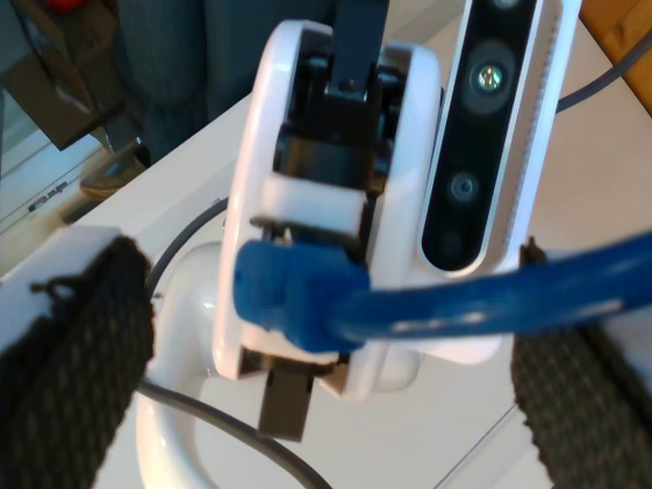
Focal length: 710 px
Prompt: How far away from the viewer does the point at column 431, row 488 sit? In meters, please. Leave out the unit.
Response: 1.66

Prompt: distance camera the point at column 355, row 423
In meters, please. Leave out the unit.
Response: 1.66

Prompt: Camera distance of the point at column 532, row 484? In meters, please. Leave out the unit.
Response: 1.70

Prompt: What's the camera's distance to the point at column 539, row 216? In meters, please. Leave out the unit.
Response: 1.76

